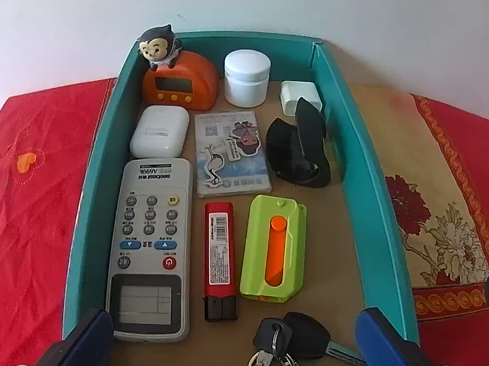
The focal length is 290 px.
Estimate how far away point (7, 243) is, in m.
0.217
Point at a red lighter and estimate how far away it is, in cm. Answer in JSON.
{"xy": [220, 256], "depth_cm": 20.4}
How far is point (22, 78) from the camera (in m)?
0.282
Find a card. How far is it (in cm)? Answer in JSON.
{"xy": [232, 153], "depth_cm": 25.7}
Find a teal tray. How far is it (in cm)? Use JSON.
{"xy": [358, 153], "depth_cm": 20.3}
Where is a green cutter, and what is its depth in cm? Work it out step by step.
Pixel: (275, 251)
Opposite edges: (245, 245), (304, 252)
Apparent size = sqrt((304 - 245)^2 + (252 - 245)^2) = 59 px
Real size ≈ 4.1 cm
Distance = focal length * real size / apparent size = 290 * 4.1 / 59 = 20.2 cm
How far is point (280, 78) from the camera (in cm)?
30.5
